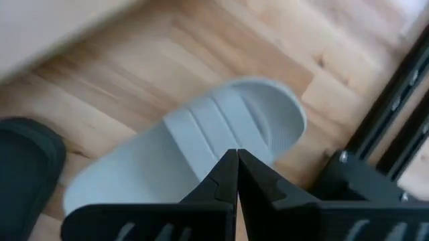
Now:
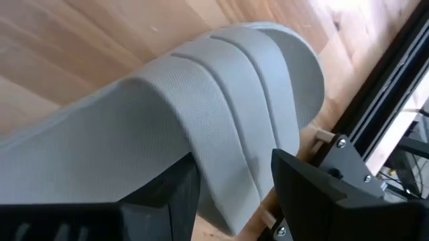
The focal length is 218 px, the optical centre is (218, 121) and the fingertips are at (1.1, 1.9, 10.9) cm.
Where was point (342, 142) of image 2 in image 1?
[342, 157]
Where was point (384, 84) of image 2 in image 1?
[390, 102]
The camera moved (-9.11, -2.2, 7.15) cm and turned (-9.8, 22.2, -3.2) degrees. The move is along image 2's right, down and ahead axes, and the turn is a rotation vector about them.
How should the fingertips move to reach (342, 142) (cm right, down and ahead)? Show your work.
In image 1: (342, 157)
Lens distortion: small
With the camera's turn undone = (342, 157) rotated by (9.8, -22.2, 3.2) degrees = (245, 121)
Shift in x = 245 - 342 = -97 px
Pixels from centre = 245 - 218 = 27 px
Depth = (focal length * move right - pixels from centre * move ahead) / shift = (218 * (-9.11) - 27 * 7.15) / (-97) = (-1985.98 - 193.05) / (-97) = -2179.03 / (-97) = 22.5 cm
Right of the camera = (x - centre x) * depth / focal length = (342 - 218) * 22.5 / 218 = 12.8 cm
Down from the camera = (y - centre y) * depth / focal length = (142 - 121) * 22.5 / 218 = 2.2 cm
Offset = (right, down, depth) - fingertips = (12.8, 2.2, 22.5) - (1.1, 1.9, 10.9) = (11.7, 0.3, 11.6) cm
Would closing now pinch that exact spot? no
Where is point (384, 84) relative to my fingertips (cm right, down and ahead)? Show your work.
In image 1: (390, 102)
Lens distortion: small
With the camera's turn undone = (390, 102) rotated by (9.8, -22.2, 3.2) degrees = (285, 76)
Shift in x = 285 - 384 = -99 px
Pixels from centre = 285 - 218 = 67 px
Depth = (focal length * move right - pixels from centre * move ahead) / shift = (218 * (-9.11) - 67 * 7.15) / (-99) = (-1985.98 - 479.05) / (-99) = -2465.03 / (-99) = 24.9 cm
Right of the camera ~ 19.2 cm
Down from the camera ~ -4.3 cm
Offset = (right, down, depth) - fingertips = (19.2, -4.3, 24.9) - (1.1, 1.9, 10.9) = (18.1, -6.2, 14.0) cm
Would closing now pinch that exact spot? no
